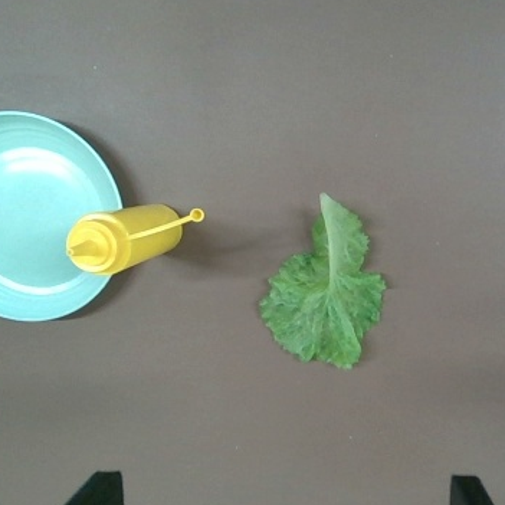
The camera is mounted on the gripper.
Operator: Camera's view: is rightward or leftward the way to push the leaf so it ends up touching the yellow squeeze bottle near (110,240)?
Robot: Leftward
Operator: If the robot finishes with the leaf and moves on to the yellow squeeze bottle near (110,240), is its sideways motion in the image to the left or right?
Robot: Left
